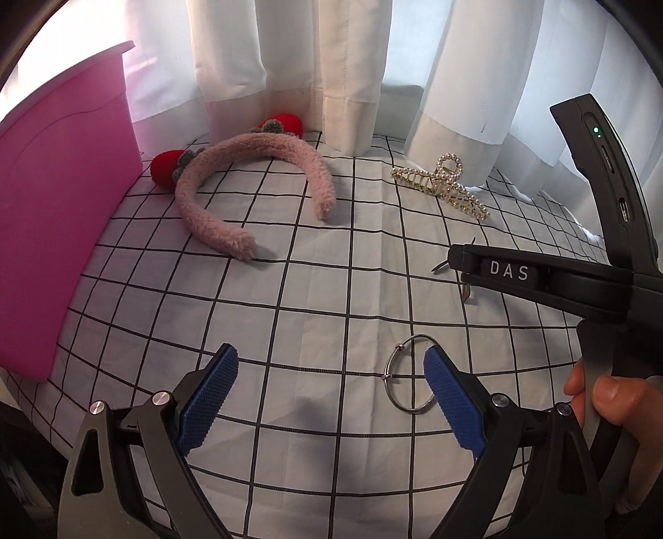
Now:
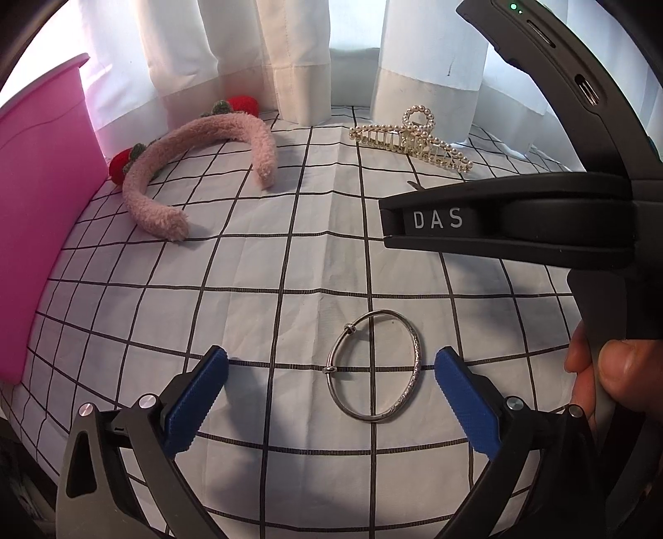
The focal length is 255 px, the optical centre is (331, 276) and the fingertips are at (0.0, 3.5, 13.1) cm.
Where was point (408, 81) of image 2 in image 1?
[446, 132]
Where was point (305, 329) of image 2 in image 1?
[368, 346]
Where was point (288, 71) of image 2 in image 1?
[340, 103]
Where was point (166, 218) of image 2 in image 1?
[240, 240]
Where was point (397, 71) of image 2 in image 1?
[438, 120]
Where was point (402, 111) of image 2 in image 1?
[437, 157]
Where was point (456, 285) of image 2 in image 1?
[471, 316]
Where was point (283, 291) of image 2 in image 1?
[349, 316]
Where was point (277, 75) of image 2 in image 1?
[327, 102]
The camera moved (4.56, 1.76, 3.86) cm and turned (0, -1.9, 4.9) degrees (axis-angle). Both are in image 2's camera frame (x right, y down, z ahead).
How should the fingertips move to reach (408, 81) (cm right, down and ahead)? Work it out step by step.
Same point in image 1: (446, 132)
Lens distortion: too large to triangulate
Depth ≈ 18.1 cm
Right of the camera ≈ 7.3 cm
Down from the camera ≈ -18.5 cm
Offset = (right, down, depth) − fingertips = (7.3, -18.5, 18.1) − (0.0, 3.5, 13.1) = (7.3, -22.0, 5.0) cm
Between the fingers? no
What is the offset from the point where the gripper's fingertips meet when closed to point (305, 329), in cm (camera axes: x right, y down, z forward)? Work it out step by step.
Same point in image 1: (368, 346)
Lens distortion: small
With the camera's turn undone = (368, 346) rotated by (0, 1.9, -4.9) degrees = (383, 343)
Disparity in x = 383 − 305 = 78 px
Pixels from centre = 383 − 331 = 52 px
Depth = (focal length × move right − pixels from centre × move ahead) / disparity = (255 × 4.56 − 52 × 3.86) / 78 = (1162.8 − 200.72) / 78 = 962.08 / 78 = 12.3 cm
Right of the camera = (x − centre x) × depth / focal length = (305 − 331) × 12.3 / 255 = -1.3 cm
Down from the camera = (y − centre y) × depth / focal length = (329 − 276) × 12.3 / 255 = 2.6 cm
Offset = (right, down, depth) − fingertips = (-1.3, 2.6, 12.3) − (0.0, 3.5, 13.1) = (-1.3, -0.9, -0.8) cm
Between the fingers? maybe
